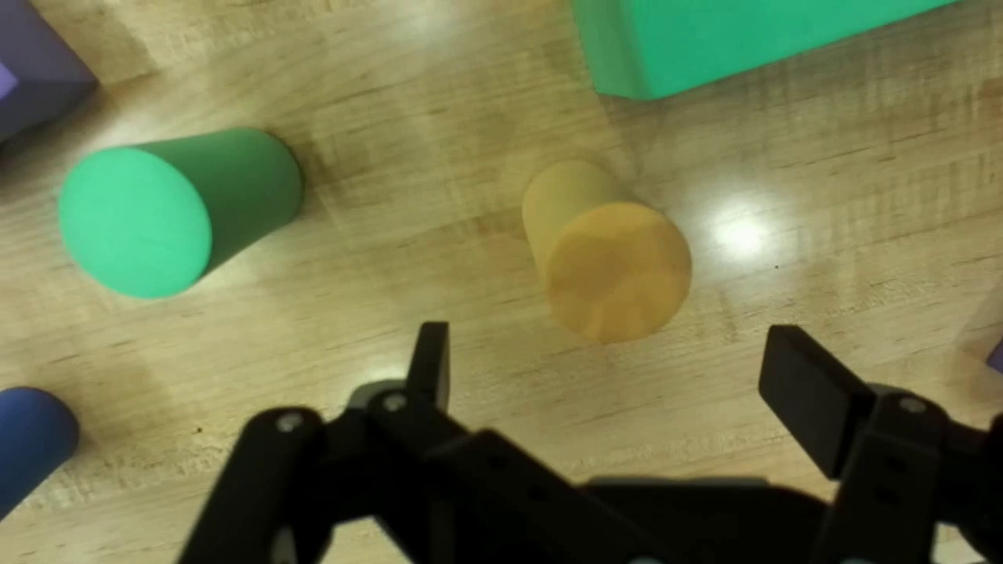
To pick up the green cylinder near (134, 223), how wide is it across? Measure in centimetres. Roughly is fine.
4
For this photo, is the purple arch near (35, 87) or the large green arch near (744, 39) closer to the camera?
large green arch
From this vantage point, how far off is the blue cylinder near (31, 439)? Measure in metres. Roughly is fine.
0.22
